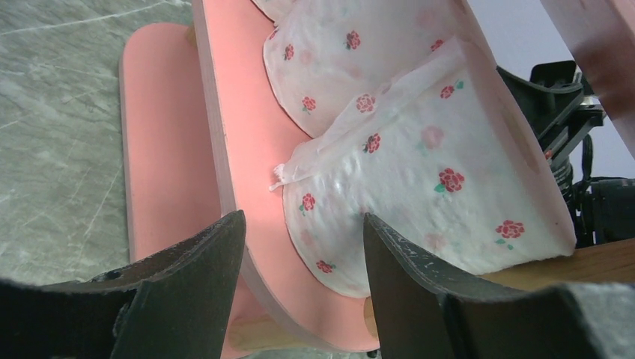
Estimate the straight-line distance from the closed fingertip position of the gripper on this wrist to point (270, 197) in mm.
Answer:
39

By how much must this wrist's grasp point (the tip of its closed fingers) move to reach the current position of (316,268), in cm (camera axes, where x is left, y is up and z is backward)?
(-0.6, -3.0, -2.9)

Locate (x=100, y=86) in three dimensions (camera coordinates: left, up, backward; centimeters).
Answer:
(22.8, 10.0, -33.7)

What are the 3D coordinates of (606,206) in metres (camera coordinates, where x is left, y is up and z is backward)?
(-0.245, -0.021, -0.271)

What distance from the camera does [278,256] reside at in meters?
0.17

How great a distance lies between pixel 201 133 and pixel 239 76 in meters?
0.18

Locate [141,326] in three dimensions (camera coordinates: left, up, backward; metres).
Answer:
(0.034, -0.028, -0.062)

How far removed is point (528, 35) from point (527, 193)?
0.49 meters

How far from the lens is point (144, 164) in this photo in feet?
1.02

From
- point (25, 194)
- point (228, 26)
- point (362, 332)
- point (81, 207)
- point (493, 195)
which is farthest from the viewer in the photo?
point (81, 207)

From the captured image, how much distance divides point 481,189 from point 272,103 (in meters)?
0.14

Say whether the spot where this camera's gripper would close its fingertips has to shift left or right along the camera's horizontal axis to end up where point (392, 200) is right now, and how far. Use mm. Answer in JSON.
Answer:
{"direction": "right", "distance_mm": 41}

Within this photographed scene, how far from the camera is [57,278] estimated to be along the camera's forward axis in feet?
0.83

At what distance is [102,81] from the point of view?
0.34 meters

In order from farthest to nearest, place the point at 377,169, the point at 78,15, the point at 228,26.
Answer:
the point at 78,15 → the point at 228,26 → the point at 377,169

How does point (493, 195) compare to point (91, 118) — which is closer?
point (493, 195)

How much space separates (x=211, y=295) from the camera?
0.336 feet

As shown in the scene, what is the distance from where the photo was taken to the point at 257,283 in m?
0.16

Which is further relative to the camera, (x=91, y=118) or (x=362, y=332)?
(x=91, y=118)

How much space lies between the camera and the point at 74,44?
33.5 cm

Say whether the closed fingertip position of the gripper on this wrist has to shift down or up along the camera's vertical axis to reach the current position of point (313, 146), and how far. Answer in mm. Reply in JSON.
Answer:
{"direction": "up", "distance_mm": 37}

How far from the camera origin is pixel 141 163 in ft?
1.01

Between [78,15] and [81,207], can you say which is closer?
[81,207]

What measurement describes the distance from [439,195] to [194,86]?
34.4cm

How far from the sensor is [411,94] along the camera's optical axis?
0.15 m

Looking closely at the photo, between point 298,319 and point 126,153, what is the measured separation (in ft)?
0.81

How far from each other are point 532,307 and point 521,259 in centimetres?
11.7
